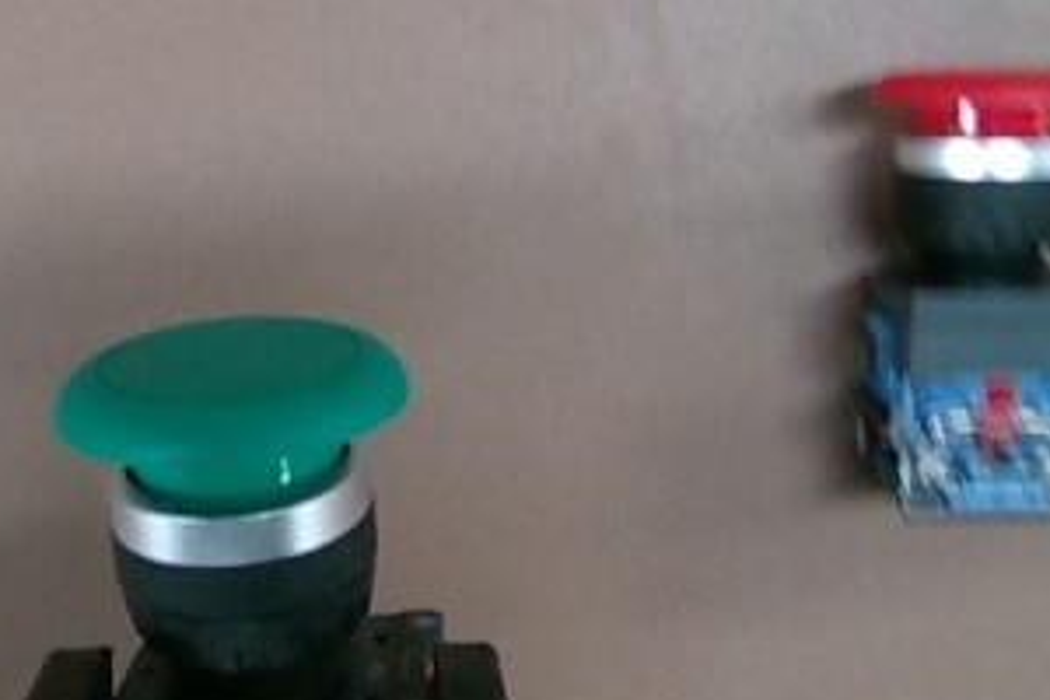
### With view-space z negative in front of the camera, would the red-capped button seen at (953, 99) or the green-capped button seen at (236, 414) have a z of smaller magnitude? Answer the red-capped button seen at (953, 99) or the green-capped button seen at (236, 414).
the green-capped button

### If the camera faces along -z, as in OpenGL, which would have the larger z coordinate, the red-capped button seen at (953, 99) or the green-capped button seen at (236, 414)?
the green-capped button

### Would tapping the green-capped button seen at (236, 414) from the right move it closer to the middle of the image?
no

### Which side of the green-capped button seen at (236, 414), left or right as the camera sees it, would you poke so that it slides farther from the red-capped button seen at (953, 99)?
right

